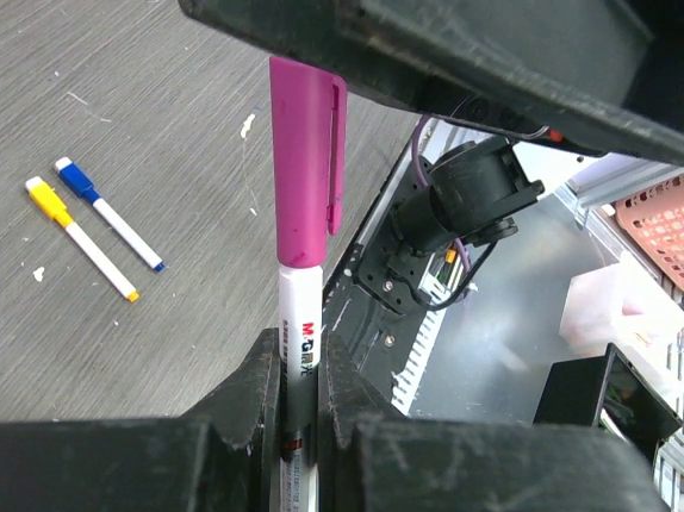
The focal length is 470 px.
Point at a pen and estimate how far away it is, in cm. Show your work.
Position in the image: (47, 199)
Edges: (29, 180), (136, 298)
Span in pixels = √((136 - 29)² + (298 - 180)²) = 159 px
Physical span ≈ 11.4 cm
Distance = focal length × physical span / span in pixels = 470 × 11.4 / 159 = 33.7 cm
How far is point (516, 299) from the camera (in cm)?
58.4
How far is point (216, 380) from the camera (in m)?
0.37
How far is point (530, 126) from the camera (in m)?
0.12
